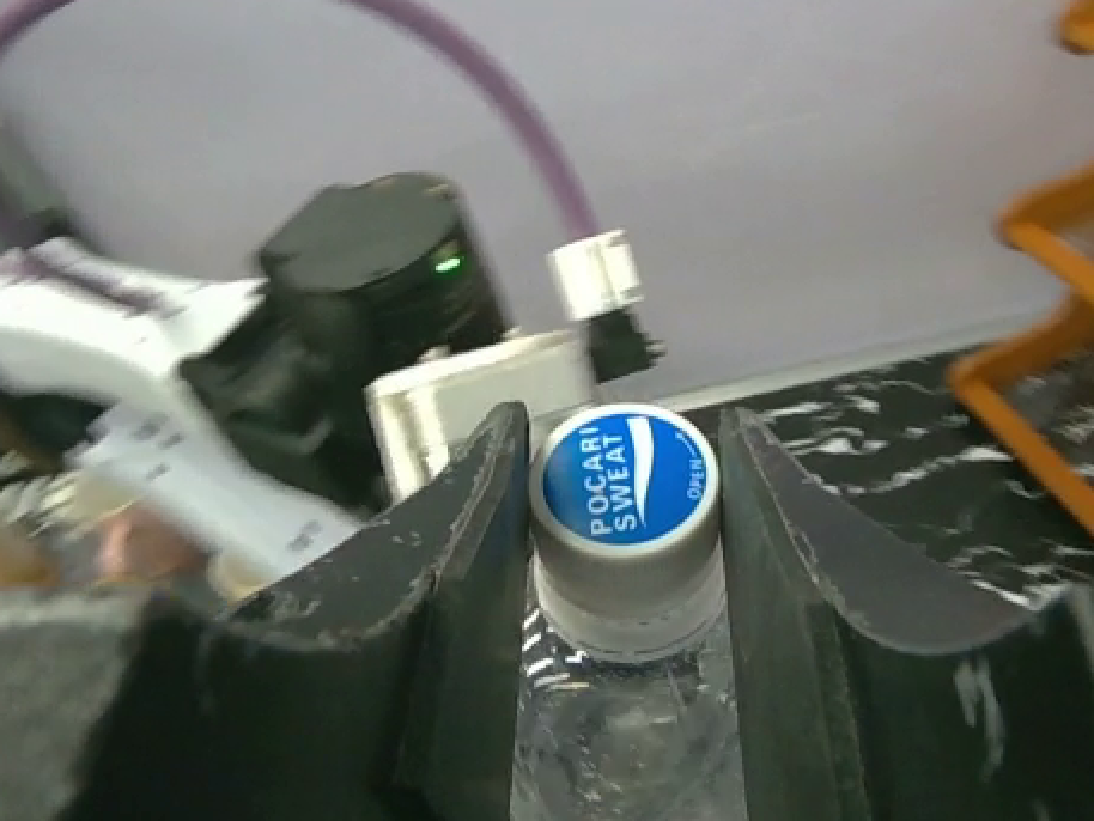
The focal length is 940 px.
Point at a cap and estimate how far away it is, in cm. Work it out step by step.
Pixel: (625, 475)
Endpoints: (622, 405), (629, 656)
Apparent size = sqrt((629 - 622)^2 + (656 - 405)^2) = 251 px
True size ≈ 3.7 cm
Depth = focal length * true size / apparent size = 940 * 3.7 / 251 = 13.9 cm
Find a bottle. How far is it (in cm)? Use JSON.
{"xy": [611, 534], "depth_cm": 12.8}
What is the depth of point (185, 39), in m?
0.64
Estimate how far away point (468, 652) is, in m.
0.09
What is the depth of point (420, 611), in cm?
7.5
